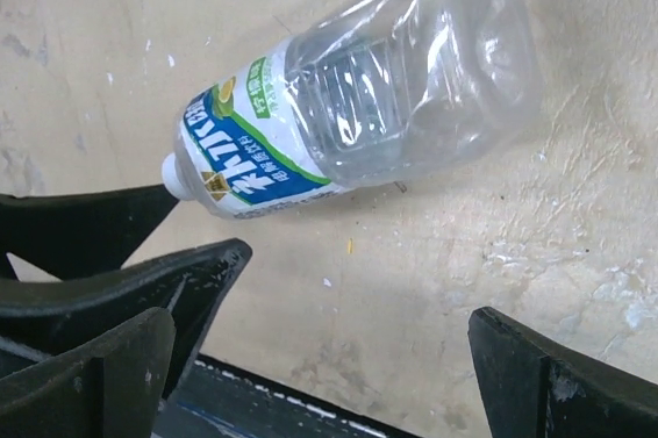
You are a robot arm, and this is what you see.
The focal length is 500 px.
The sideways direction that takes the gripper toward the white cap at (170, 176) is left.
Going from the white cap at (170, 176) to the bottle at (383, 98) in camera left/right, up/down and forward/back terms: 97 mm to the right, 11 mm up and 84 mm back.
